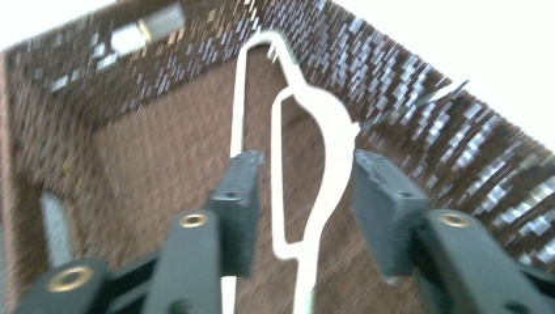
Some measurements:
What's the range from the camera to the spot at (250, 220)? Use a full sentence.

The camera sees the spot at (250, 220) at a depth of 0.081 m.

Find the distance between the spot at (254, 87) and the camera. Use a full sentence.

The spot at (254, 87) is at a depth of 0.347 m.

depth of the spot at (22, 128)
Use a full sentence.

The range from the camera to the spot at (22, 128) is 0.215 m.

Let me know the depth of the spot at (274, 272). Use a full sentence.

The spot at (274, 272) is at a depth of 0.240 m.

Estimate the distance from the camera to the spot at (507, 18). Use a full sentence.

Measured from the camera, the spot at (507, 18) is 0.352 m away.

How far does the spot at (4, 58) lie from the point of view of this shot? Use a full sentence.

The distance between the lens and the spot at (4, 58) is 0.246 m.

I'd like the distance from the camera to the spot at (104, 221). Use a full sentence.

In this image, the depth of the spot at (104, 221) is roughly 0.251 m.

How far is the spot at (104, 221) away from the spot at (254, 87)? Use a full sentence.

distance from the spot at (104, 221) to the spot at (254, 87) is roughly 0.213 m

